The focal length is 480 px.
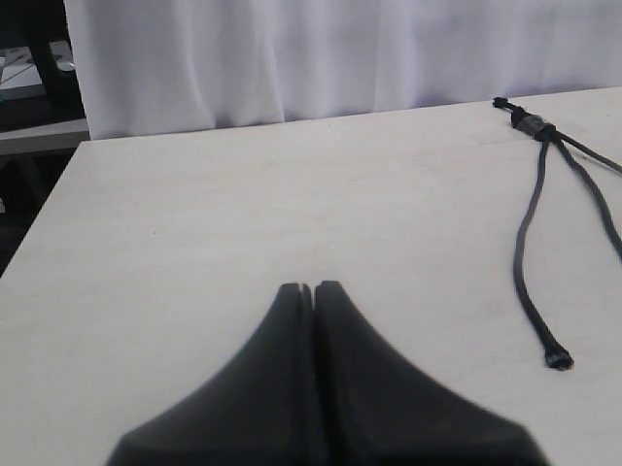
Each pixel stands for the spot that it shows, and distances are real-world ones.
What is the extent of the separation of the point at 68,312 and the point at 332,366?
0.372 m

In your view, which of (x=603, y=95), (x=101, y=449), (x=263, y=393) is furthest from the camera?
(x=603, y=95)

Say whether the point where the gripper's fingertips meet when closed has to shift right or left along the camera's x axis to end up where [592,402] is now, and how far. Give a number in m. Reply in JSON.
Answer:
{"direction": "right", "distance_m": 0.173}

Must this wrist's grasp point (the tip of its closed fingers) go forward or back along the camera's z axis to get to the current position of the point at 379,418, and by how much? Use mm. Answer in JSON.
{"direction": "back", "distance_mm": 60}

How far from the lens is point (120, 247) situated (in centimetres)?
45.7

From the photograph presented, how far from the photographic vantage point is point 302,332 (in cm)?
9.2

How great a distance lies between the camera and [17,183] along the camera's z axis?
860 mm

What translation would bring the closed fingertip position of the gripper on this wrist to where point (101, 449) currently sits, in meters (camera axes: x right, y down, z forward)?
(-0.126, 0.111, 0.170)

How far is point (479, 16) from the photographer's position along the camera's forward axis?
0.643 m

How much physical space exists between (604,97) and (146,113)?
64.2cm

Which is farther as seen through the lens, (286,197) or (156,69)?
(156,69)

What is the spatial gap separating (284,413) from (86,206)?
20.41 inches

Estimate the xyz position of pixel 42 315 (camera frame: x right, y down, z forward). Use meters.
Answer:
(-0.214, 0.083, 0.387)

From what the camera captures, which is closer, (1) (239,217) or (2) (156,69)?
(1) (239,217)

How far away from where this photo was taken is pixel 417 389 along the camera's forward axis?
69mm

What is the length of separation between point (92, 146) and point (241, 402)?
2.158 feet

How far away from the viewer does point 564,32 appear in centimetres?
67.2

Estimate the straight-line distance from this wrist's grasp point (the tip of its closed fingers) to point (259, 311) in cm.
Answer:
26.5

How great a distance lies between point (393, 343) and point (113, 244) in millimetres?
282

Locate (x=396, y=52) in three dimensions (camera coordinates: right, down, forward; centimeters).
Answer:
(11.8, -21.5, 65.2)

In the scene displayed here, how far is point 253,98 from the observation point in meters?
0.652

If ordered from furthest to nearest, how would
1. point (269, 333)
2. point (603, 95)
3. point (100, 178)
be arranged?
1. point (603, 95)
2. point (100, 178)
3. point (269, 333)

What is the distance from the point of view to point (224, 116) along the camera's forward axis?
2.179 feet

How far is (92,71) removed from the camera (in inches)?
24.09

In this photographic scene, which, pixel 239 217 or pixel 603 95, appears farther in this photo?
pixel 603 95

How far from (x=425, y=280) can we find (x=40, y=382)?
0.967 feet

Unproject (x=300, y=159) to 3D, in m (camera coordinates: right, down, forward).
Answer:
(-0.010, -0.064, 0.586)
